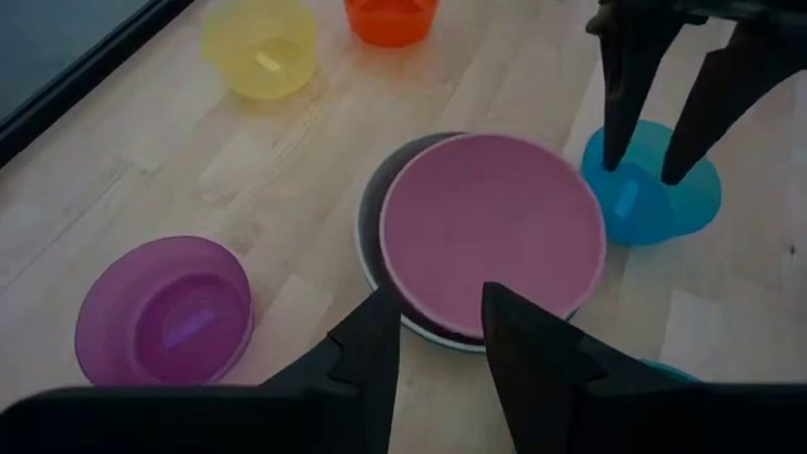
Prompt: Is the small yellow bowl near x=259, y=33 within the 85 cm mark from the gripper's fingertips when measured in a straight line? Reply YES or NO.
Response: YES

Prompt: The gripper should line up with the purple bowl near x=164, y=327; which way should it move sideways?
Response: left

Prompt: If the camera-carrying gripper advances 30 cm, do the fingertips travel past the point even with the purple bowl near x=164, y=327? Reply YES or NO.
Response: YES

